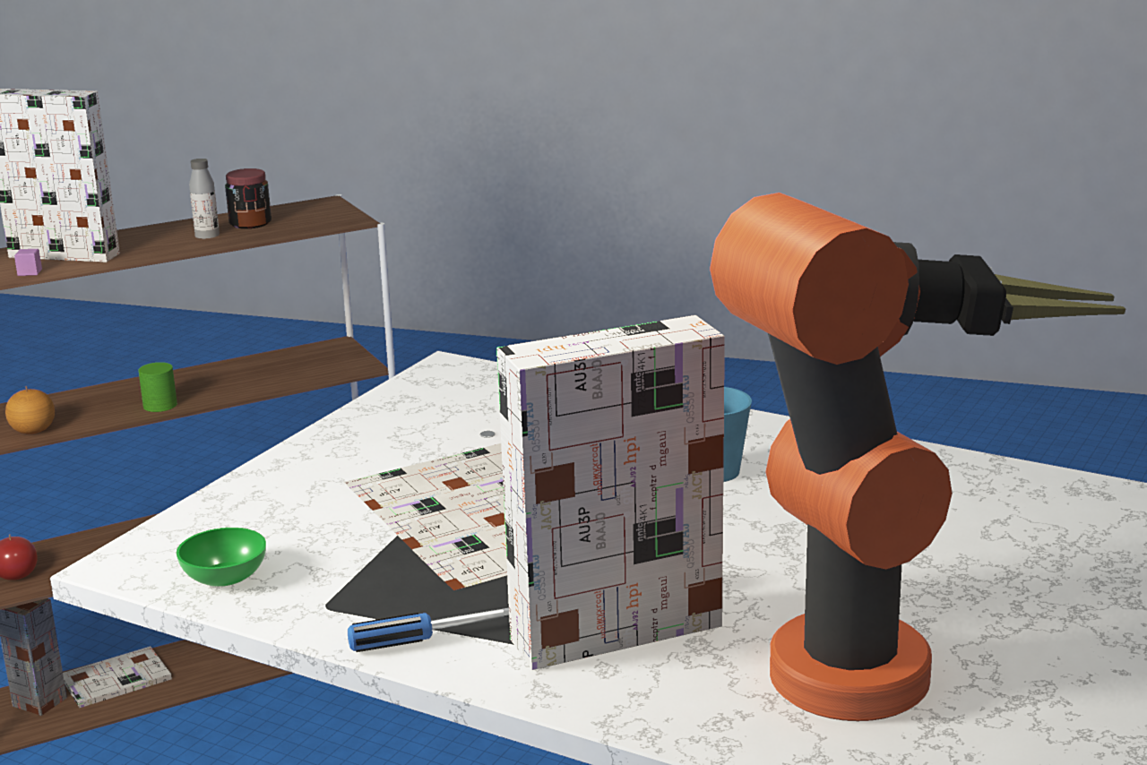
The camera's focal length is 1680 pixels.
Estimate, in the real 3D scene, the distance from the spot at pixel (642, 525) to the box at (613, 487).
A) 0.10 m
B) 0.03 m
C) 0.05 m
C
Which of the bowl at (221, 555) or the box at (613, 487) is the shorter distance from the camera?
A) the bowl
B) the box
B
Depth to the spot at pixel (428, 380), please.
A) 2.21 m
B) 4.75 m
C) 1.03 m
A
